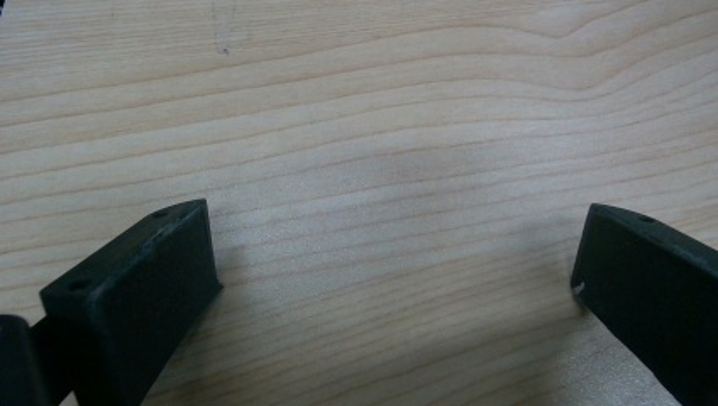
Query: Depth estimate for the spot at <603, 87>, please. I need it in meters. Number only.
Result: 0.123
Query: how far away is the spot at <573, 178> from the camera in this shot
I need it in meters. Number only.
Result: 0.108
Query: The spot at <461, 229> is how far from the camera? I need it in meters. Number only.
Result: 0.101
